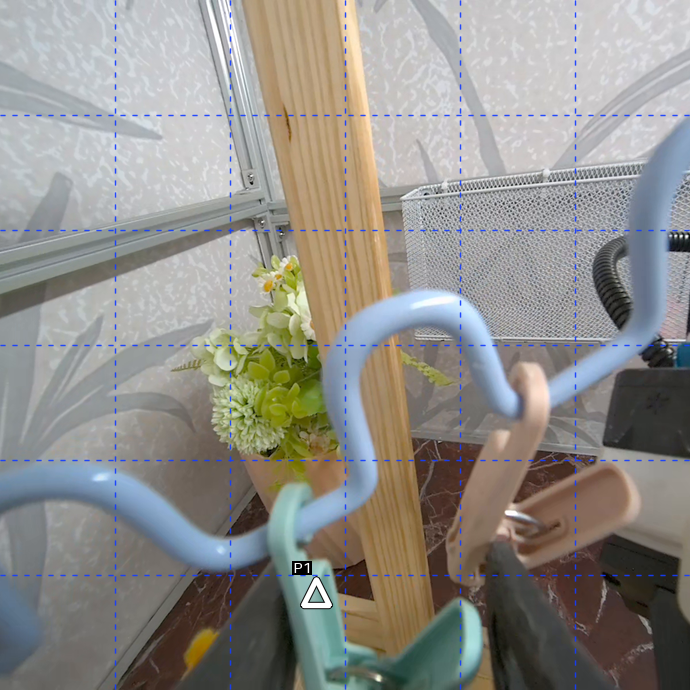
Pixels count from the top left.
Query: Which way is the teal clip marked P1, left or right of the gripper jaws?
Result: left
